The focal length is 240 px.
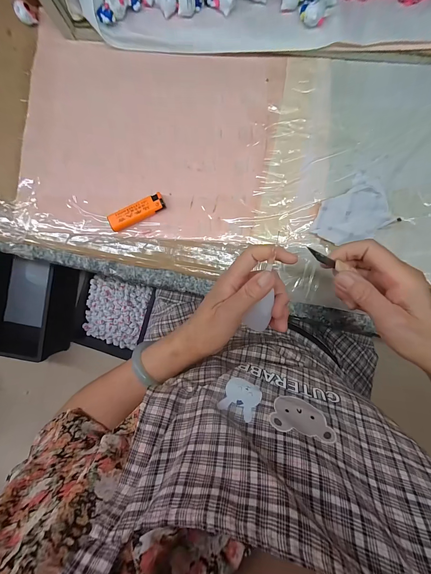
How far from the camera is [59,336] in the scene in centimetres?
105.9

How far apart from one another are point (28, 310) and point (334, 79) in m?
1.491

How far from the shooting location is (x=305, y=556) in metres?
0.120

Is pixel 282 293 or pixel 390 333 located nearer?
pixel 390 333

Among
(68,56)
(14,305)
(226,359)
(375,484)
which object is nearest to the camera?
(375,484)

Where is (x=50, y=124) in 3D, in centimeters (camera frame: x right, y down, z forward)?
(-23.6, -23.3, 34.8)

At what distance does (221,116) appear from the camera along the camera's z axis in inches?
13.25

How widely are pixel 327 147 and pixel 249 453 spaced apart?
13.95 inches

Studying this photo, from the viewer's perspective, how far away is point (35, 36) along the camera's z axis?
380 millimetres

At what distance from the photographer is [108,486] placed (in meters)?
0.174

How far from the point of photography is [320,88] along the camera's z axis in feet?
1.047

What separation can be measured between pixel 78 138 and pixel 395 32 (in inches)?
17.12

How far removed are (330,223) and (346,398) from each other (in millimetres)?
204

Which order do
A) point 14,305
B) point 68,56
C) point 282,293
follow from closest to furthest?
1. point 282,293
2. point 68,56
3. point 14,305

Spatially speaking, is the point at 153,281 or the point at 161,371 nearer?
the point at 161,371

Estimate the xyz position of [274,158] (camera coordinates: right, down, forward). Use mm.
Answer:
(80, -173, 327)

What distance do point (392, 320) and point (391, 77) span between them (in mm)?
339

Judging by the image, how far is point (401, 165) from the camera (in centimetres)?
31.4

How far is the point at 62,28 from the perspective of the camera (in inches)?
13.69

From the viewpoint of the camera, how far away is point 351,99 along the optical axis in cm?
31.8

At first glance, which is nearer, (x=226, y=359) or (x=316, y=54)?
(x=226, y=359)

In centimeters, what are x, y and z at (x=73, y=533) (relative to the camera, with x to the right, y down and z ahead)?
(-8.8, 15.2, 15.0)

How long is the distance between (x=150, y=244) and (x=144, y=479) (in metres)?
0.265
